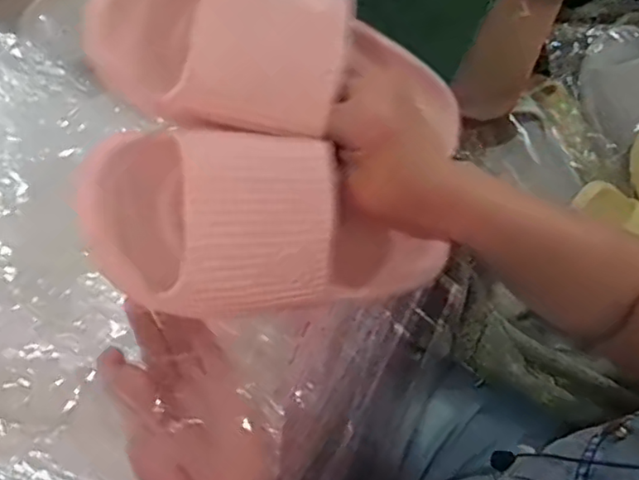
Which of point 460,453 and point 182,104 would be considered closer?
point 182,104

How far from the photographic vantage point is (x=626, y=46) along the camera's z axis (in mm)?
689

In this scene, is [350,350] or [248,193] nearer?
[248,193]

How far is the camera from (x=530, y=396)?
1.969ft

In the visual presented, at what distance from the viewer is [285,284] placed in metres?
0.347

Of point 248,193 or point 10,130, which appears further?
point 10,130

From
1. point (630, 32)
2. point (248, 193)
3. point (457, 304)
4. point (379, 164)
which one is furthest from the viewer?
point (630, 32)

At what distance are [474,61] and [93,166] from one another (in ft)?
1.450

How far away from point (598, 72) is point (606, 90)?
23mm

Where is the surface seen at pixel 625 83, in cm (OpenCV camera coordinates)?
(33.7, -17.3, 67.2)

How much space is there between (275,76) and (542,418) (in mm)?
439

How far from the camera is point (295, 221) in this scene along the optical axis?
32.9cm

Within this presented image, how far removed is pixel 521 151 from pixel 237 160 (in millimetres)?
424

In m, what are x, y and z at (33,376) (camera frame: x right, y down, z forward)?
(-0.217, 0.104, 0.463)

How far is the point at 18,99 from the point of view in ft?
1.760

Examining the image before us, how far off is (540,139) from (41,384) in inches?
21.13

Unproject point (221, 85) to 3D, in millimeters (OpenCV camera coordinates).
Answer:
(-55, -87, 345)

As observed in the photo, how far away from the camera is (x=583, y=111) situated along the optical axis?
67.5 cm

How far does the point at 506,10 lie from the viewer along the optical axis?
2.194ft

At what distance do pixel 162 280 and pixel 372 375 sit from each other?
0.822 feet

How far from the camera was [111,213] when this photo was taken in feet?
1.077

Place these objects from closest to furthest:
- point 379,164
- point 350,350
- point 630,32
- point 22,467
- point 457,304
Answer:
1. point 379,164
2. point 22,467
3. point 350,350
4. point 457,304
5. point 630,32

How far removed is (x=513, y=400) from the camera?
23.77 inches
